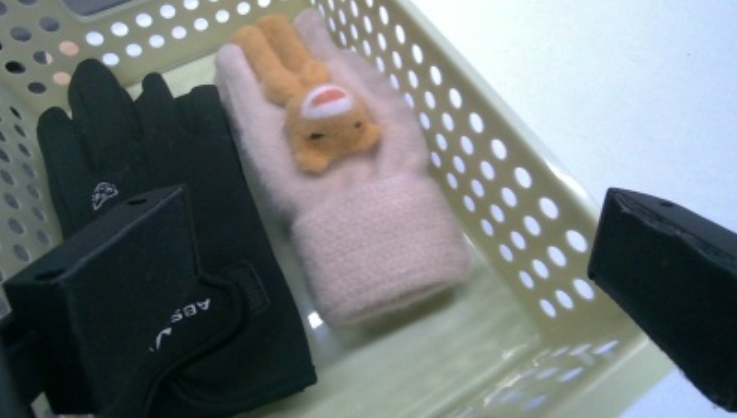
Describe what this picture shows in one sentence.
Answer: A black glove and a fuzzy pink knitted item with an orange plush animal on it lie in a pale green basket with holes, with dark gripper jaws at the edges.
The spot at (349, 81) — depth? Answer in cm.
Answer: About 20.5 centimetres.
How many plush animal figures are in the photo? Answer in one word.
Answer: One
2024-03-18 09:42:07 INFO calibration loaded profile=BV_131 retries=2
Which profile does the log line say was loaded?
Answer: BV_131
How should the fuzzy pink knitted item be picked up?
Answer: Gently, by its thick cuff
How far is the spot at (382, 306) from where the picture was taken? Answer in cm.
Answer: About 16.6 centimetres.
